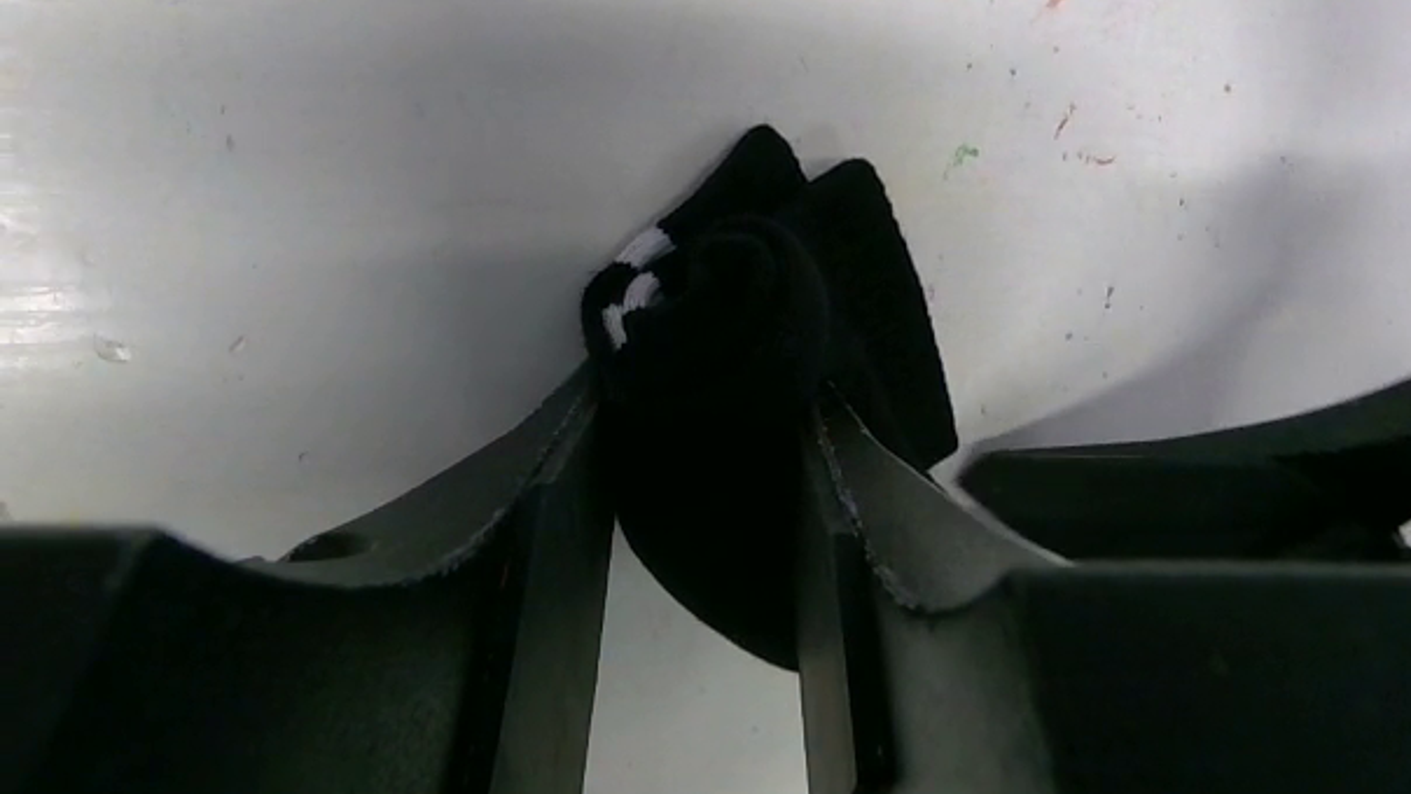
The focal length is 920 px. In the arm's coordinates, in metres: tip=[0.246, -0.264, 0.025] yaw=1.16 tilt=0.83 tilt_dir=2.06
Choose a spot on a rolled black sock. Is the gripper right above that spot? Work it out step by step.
Rolled black sock: at (748, 386)
Spot straight below the gripper: (707, 383)
Error right in the image: about -0.005 m (measured parallel to the ground, though from here the point appears right of the landing spot)
Error up in the image: about 0.007 m
Image right, in the arm's axes = (cos(yaw), sin(yaw)) = (cos(1.16), sin(1.16)) = (0.399, 0.917)
Image up, in the arm's axes = (-sin(yaw), cos(yaw)) = (-0.917, 0.399)
Move = error right * image right + error up * image up = -0.005 * (0.399, 0.917) + 0.007 * (-0.917, 0.399) = (-0.008, -0.002) m
New position = tip + move = (0.246, -0.264) + (-0.008, -0.002) = (0.238, -0.266) m
Distance to move = sqrt((-0.008)^2 + (-0.002)^2) = 0.008 m
Lined up (within 0.02 m)? 0.008 < 0.02, so yes
